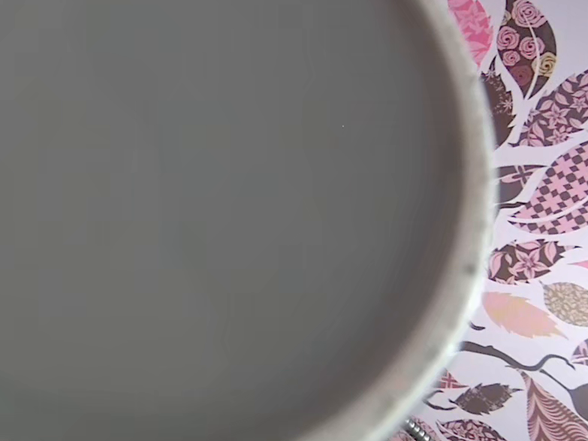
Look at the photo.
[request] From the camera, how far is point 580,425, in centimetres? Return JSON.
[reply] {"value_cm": 74.7}
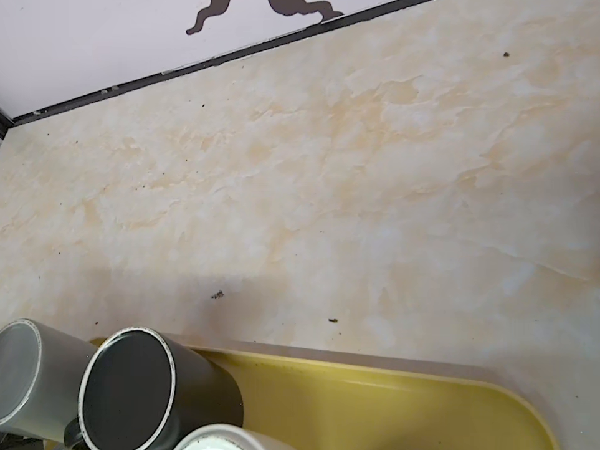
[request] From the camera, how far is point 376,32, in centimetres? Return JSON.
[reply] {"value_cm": 46.5}
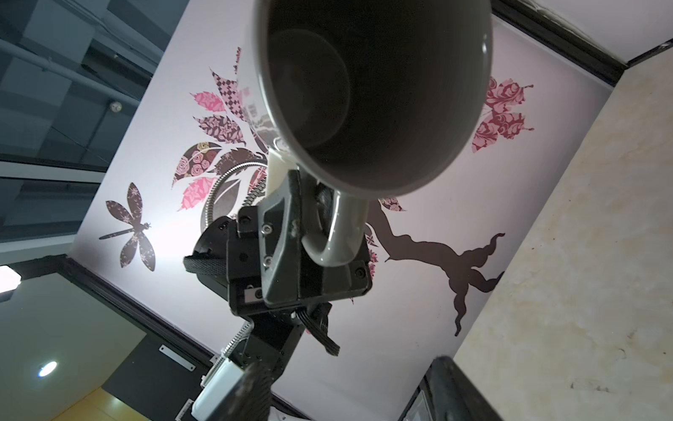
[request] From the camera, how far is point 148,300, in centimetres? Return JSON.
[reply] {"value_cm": 75.0}
